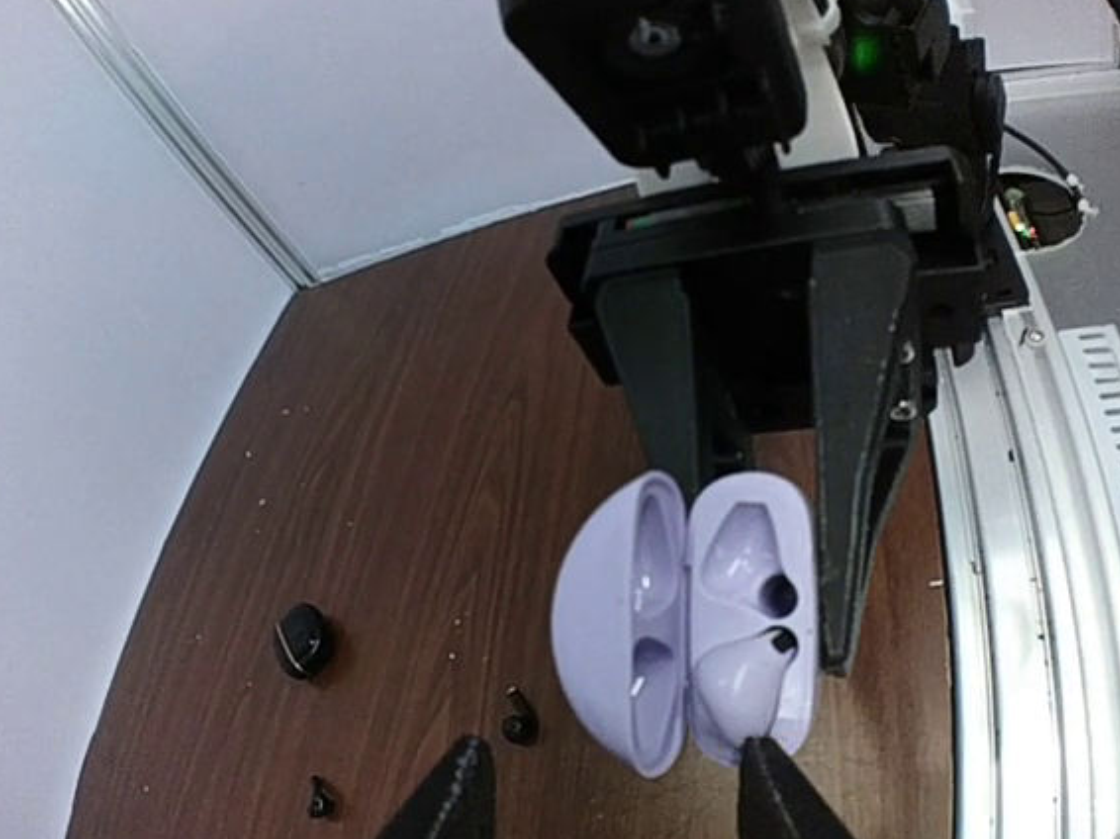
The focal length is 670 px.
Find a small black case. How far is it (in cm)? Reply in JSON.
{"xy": [303, 632], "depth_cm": 40.5}
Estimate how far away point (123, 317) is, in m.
0.601
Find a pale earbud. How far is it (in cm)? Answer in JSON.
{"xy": [739, 679], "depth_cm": 9.4}
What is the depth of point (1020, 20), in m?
0.455
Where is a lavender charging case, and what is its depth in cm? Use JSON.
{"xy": [685, 620], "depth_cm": 10.6}
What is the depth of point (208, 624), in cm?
48.6
